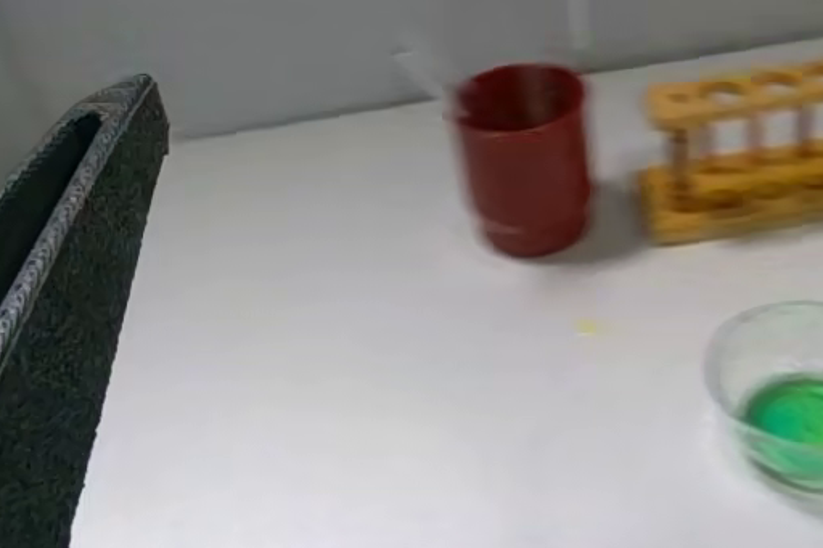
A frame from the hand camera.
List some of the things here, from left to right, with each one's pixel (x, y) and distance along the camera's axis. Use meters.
- white stirring rod: [417, 63], 0.773 m
- red cup: [521, 127], 0.627 m

